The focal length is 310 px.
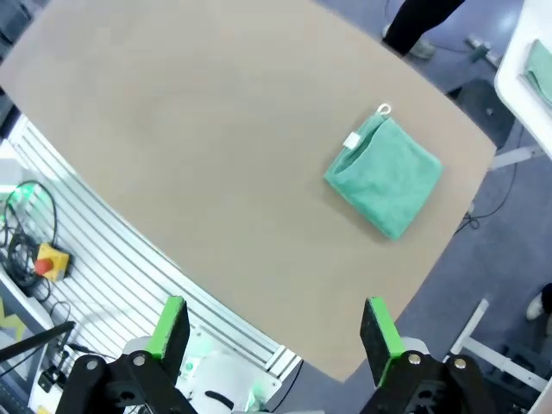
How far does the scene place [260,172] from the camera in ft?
1.820

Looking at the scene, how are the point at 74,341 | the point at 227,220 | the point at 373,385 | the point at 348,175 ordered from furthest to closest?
the point at 373,385
the point at 74,341
the point at 227,220
the point at 348,175

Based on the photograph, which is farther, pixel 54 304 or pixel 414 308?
pixel 414 308

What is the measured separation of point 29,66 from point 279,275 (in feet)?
2.675

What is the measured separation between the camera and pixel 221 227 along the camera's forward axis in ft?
1.802

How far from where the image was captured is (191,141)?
555 millimetres

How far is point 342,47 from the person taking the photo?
1.866ft

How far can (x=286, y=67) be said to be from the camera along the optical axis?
564 millimetres

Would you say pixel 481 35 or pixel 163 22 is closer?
pixel 163 22

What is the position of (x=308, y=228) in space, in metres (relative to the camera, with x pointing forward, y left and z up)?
(0.552, -0.054, -0.028)

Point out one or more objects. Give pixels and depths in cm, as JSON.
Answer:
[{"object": "green towel", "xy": [384, 172], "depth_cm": 52.6}]

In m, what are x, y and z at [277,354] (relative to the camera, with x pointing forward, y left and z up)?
(0.677, 0.001, -0.329)

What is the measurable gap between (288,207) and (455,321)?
1398 mm

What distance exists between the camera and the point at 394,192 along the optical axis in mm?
527

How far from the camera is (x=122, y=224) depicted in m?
0.686

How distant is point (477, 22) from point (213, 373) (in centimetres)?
239.2

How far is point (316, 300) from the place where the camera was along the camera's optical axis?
54.6cm

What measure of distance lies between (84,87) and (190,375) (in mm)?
686
